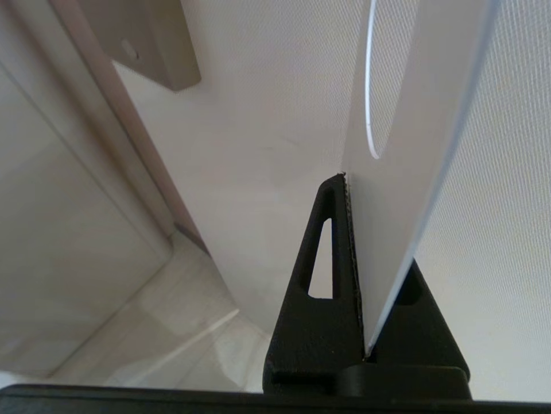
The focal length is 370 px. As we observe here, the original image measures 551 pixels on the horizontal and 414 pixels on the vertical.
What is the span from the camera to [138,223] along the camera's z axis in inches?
37.96

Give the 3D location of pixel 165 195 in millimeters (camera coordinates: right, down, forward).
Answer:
(-279, -30, 988)

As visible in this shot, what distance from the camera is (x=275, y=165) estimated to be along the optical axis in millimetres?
292

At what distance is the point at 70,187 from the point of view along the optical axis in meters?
0.732

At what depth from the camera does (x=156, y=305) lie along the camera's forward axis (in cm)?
107.5

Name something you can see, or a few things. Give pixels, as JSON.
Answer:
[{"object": "sign", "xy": [402, 173]}]

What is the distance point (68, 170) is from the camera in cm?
70.8

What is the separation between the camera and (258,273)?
0.580 metres

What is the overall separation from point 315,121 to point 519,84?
0.113 metres

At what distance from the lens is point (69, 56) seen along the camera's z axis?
62.6 cm

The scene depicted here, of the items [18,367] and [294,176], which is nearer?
[294,176]

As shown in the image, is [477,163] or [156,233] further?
[156,233]

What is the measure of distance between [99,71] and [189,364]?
724 millimetres

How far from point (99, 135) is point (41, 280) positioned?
0.327m

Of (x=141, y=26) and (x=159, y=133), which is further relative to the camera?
(x=159, y=133)

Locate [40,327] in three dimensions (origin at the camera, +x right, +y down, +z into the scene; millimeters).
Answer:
(-526, 271, 891)

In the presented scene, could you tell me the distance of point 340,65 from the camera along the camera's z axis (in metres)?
0.179

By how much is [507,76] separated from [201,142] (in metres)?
0.268
